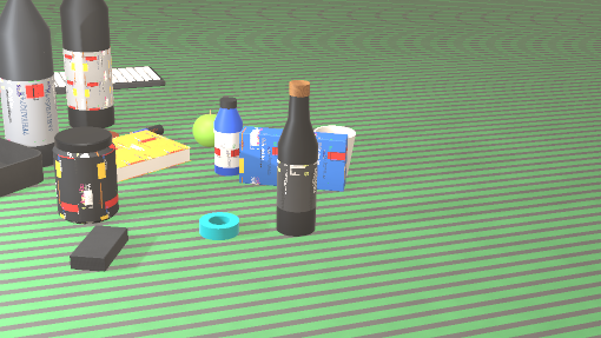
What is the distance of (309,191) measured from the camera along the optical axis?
1.260 meters

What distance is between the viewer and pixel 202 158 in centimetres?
157.9

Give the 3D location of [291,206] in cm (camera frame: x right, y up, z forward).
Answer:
(-1.3, -5.6, 126.3)

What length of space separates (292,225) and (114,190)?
0.911ft

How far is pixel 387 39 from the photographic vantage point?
258.1 cm

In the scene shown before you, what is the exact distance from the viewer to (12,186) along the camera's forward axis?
140.5 cm

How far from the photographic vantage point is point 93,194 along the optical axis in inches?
50.60

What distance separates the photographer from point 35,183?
56.77 inches

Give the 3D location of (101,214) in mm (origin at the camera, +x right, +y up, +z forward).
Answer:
(-297, -69, 1303)

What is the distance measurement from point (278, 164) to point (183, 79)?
880 mm

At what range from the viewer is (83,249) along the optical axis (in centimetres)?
118.1

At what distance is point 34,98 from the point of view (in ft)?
4.818

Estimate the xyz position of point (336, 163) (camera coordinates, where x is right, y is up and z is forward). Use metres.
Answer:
(0.061, 0.010, 1.431)

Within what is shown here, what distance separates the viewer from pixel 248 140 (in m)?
1.442
